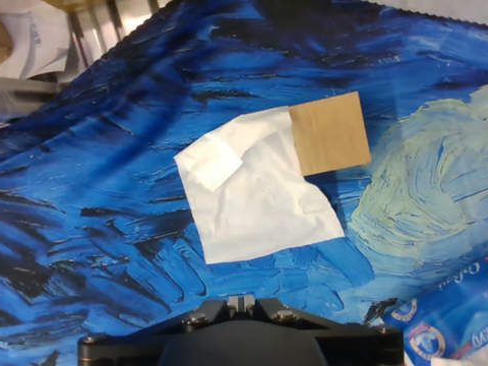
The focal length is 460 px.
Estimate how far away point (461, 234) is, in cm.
43.9
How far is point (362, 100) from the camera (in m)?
0.428
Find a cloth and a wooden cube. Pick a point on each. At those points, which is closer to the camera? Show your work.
Cloth: at (73, 203), depth ≈ 46.3 cm
Wooden cube: at (328, 132), depth ≈ 38.1 cm
Comparison: 38.1 < 46.3
Closer: wooden cube
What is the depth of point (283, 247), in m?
0.449
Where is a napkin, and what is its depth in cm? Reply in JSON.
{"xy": [251, 193], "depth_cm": 43.6}
